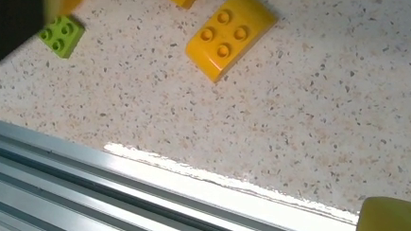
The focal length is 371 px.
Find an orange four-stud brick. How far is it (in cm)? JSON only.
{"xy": [230, 33], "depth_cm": 24.8}
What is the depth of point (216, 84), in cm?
27.2
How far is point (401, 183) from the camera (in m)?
0.225
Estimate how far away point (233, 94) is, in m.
0.267
